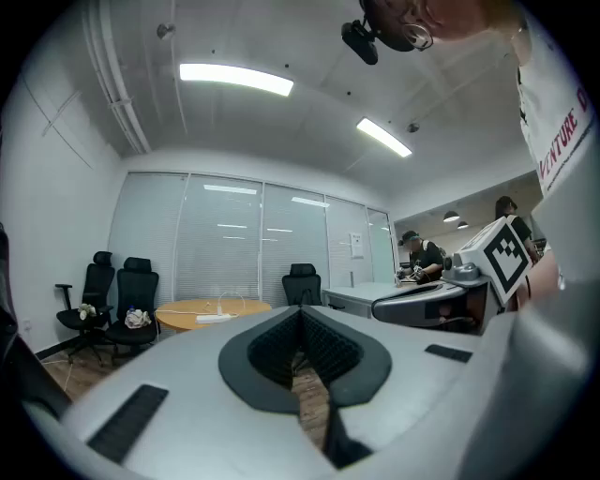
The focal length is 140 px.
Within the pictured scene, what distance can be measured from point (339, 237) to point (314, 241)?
53.1 centimetres

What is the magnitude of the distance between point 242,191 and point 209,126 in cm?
149.2

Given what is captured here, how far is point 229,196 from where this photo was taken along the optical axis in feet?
5.89

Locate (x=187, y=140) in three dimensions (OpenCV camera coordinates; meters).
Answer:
(-1.797, -1.574, 1.631)

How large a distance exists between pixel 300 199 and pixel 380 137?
5.037ft

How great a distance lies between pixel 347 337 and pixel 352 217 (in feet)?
9.30

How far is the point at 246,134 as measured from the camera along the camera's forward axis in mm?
2081

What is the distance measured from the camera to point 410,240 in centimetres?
154.1

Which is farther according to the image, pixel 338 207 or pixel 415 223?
pixel 415 223

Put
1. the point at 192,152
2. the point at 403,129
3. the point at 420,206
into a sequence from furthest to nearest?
the point at 420,206 → the point at 403,129 → the point at 192,152

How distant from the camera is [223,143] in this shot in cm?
188.3

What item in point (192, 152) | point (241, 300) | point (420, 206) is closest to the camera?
point (241, 300)

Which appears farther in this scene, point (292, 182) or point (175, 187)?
point (292, 182)

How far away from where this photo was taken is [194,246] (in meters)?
1.51

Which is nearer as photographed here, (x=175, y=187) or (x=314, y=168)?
(x=175, y=187)

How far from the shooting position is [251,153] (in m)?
2.06

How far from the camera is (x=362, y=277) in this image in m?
2.49

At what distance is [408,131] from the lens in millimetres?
1997

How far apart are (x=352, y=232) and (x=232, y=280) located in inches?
86.70

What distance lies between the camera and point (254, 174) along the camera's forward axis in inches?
78.94

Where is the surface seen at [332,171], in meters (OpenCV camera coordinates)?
(0.681, -1.388, 2.715)

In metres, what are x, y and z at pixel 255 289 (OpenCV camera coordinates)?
(-0.563, 0.657, 1.712)

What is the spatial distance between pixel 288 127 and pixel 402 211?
3.21 meters
